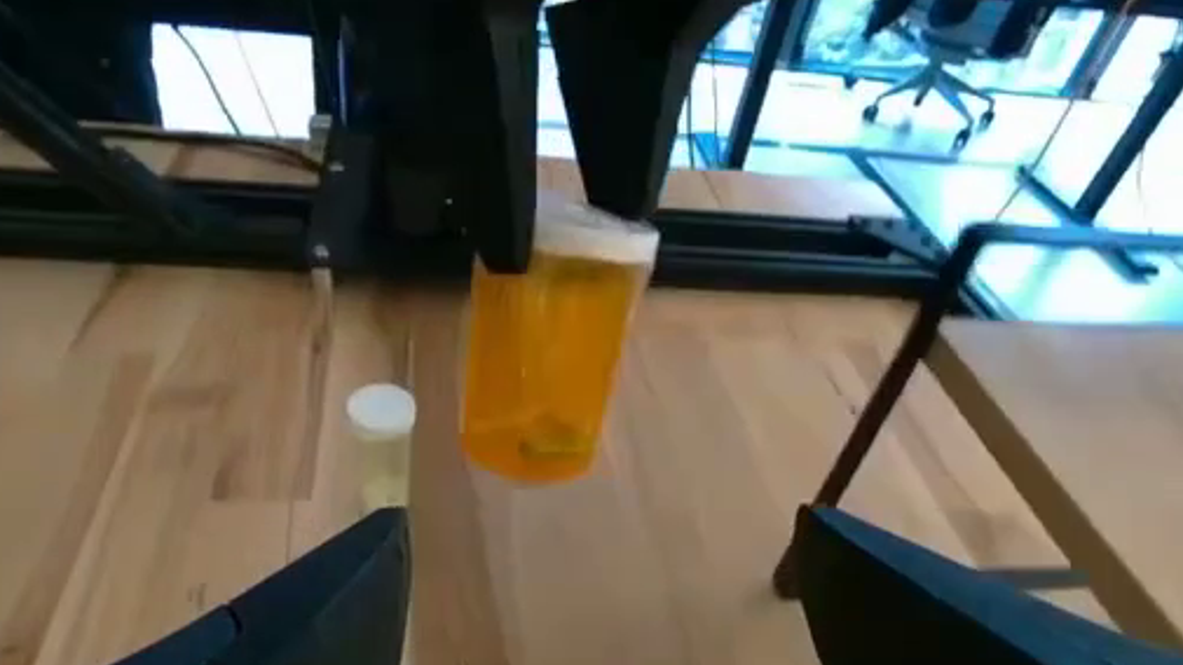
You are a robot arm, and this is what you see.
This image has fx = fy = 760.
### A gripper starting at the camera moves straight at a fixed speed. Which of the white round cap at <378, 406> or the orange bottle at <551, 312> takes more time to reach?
the white round cap

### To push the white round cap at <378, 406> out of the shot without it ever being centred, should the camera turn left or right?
right

